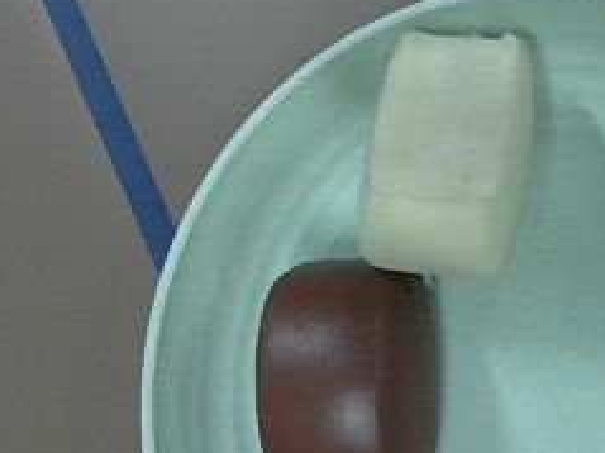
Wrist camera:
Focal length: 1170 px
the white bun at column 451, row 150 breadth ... 4 centimetres
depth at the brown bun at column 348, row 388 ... 27 centimetres
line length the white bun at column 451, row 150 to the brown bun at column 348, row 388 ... 6 centimetres
